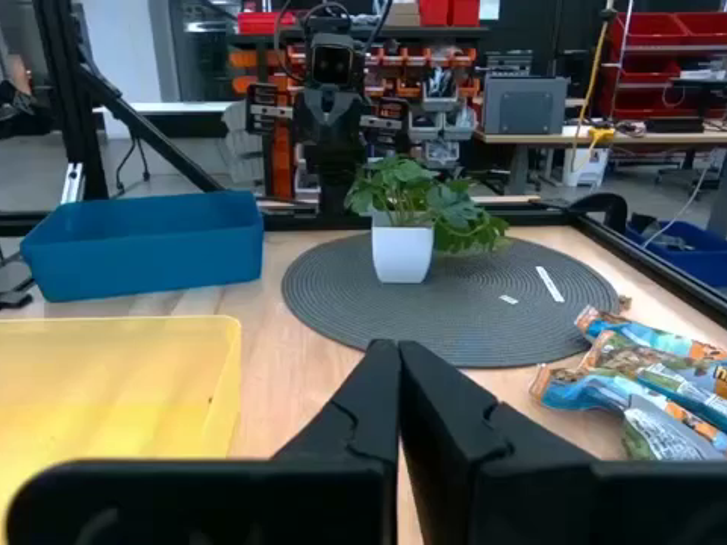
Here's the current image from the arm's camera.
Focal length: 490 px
<question>How far off is point (185, 403) from whoever took this picture?
1: 35.8 centimetres
2: 78.4 centimetres</question>
<answer>1</answer>
<question>Can you tell how much farther the camera is from point (44, 23) than from point (685, 486)?
1: 56.8 centimetres
2: 26.8 centimetres</question>
<answer>1</answer>
<question>Is it point (53, 277) or point (483, 82) that's farther from the camera?
1: point (483, 82)
2: point (53, 277)</question>
<answer>1</answer>
<question>checking depth order, point (211, 451) or point (523, 344) nearer the camera?
1: point (523, 344)
2: point (211, 451)</question>
<answer>2</answer>
